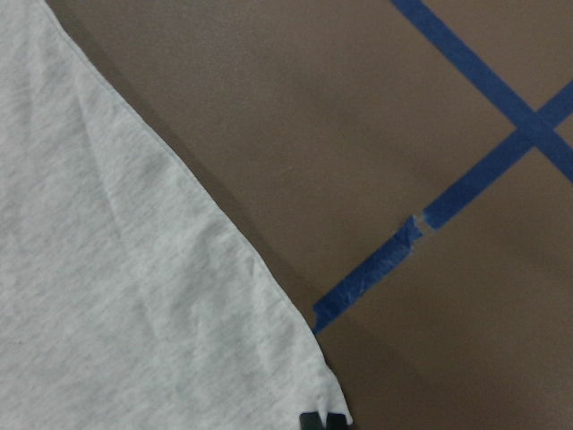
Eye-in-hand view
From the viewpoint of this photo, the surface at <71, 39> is 198 millimeters away.
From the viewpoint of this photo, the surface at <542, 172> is 169 millimeters away.
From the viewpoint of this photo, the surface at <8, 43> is 203 millimeters away.
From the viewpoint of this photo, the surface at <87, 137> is 191 millimeters away.
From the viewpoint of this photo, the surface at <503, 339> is 163 millimeters away.
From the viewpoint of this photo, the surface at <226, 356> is 173 millimeters away.
